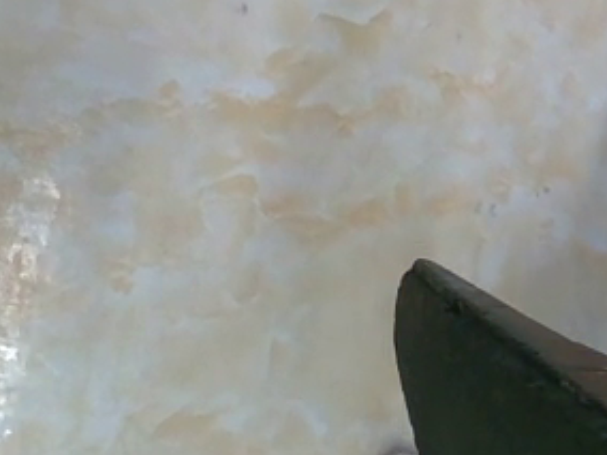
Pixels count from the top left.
Along the camera's viewing axis, the spot at [584, 77] is 35.7 cm out.
The range from the camera to the spot at [387, 255] is 30.8 cm.
Measured from the camera, the spot at [584, 135] is 36.1 cm away.
Measured from the camera, the farther of the spot at [539, 20] and the spot at [240, 229] is the spot at [539, 20].
The segment joining the spot at [584, 135] and the spot at [539, 20] has a length of 4.9 cm.
The spot at [556, 54] and the spot at [578, 163] are 4.2 cm apart.
